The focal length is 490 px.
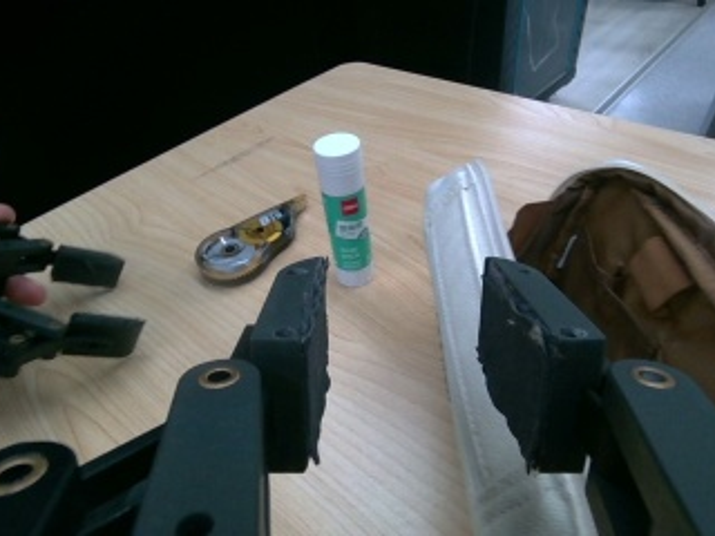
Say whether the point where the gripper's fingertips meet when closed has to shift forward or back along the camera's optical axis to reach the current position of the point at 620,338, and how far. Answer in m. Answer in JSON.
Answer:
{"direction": "forward", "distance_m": 0.093}

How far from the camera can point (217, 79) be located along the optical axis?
3.935 feet

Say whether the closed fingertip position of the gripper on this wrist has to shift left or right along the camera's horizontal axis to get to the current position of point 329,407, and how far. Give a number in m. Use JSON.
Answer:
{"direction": "left", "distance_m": 0.025}

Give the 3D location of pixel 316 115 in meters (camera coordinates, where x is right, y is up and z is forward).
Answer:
(-0.043, 0.161, 0.510)

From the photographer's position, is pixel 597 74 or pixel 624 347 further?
pixel 597 74

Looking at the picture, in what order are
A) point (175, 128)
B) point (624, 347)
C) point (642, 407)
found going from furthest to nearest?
1. point (175, 128)
2. point (624, 347)
3. point (642, 407)

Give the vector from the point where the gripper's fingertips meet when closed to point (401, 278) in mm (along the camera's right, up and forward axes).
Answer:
(18, 0, 203)

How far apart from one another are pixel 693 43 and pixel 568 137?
2380 mm

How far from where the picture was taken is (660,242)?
0.181m

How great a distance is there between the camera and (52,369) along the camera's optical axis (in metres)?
0.291

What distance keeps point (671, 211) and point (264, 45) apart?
1.278 metres

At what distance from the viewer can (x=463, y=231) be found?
0.177 meters

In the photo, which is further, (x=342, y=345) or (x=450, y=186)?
(x=342, y=345)

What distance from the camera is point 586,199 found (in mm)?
236

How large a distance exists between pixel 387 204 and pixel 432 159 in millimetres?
74

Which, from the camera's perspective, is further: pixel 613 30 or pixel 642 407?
pixel 613 30

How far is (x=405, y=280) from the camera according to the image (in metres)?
0.314

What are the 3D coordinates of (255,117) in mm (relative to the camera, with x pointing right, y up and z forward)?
(-109, 162, 523)

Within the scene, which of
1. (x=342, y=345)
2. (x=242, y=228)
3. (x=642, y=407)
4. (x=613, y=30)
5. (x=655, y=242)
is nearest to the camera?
(x=642, y=407)

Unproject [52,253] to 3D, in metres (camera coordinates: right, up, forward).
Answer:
(-0.188, 0.009, 0.301)

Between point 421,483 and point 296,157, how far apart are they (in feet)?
1.037

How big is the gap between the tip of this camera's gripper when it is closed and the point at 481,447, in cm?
4.3

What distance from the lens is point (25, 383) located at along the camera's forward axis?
0.286 metres

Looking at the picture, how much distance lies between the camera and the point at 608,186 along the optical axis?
8.66 inches

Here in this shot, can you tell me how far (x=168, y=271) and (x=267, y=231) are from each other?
0.075m

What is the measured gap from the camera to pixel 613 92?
1.881 metres

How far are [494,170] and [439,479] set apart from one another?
261 mm
